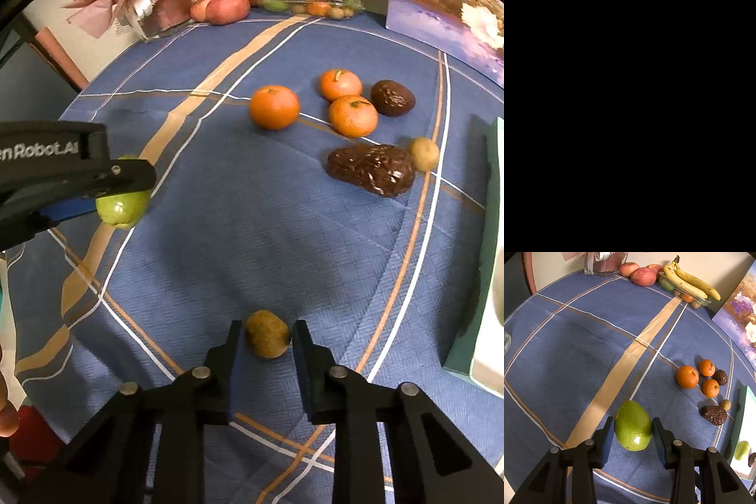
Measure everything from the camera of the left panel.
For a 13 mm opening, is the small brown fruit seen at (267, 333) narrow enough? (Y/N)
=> N
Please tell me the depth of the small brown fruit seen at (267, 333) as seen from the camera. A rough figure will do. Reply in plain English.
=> 116 mm from the camera.
